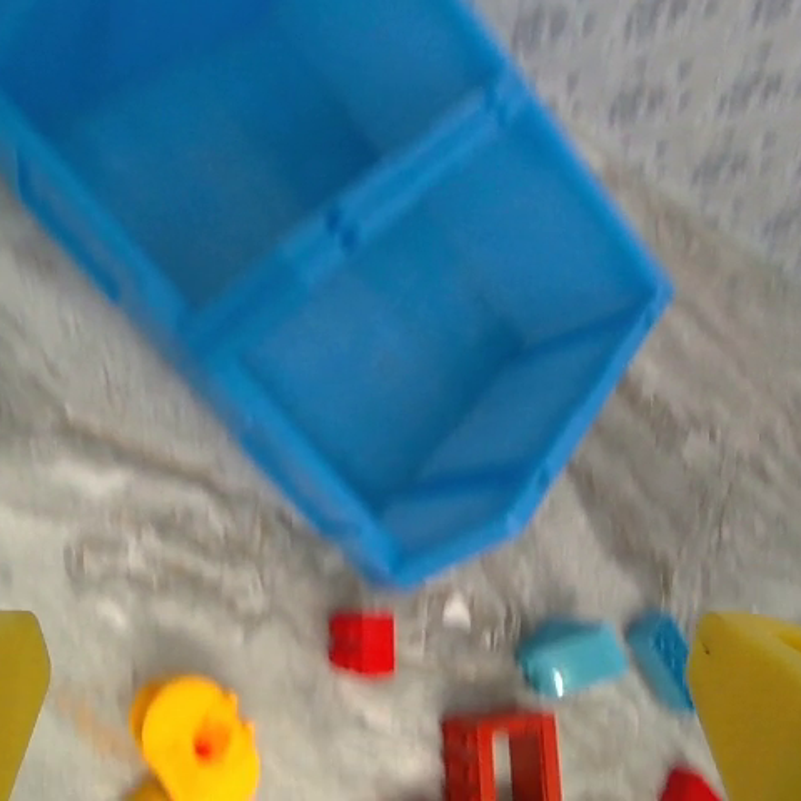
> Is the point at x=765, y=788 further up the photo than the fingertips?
No.
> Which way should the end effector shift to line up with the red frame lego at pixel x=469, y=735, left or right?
Right.
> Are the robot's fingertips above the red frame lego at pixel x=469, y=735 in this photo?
Yes.
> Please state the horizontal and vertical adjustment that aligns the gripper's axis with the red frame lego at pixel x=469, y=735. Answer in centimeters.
5.8 cm right / 24.4 cm down.
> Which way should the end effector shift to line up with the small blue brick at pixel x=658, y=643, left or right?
Right.
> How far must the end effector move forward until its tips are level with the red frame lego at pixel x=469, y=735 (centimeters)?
~17.3 cm.
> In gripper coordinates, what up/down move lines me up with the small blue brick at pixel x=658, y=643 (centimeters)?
27.0 cm down.
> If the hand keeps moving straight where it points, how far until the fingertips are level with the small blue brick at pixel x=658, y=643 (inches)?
~10.4 in.
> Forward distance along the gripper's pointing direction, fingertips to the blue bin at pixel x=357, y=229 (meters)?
~0.219 m.
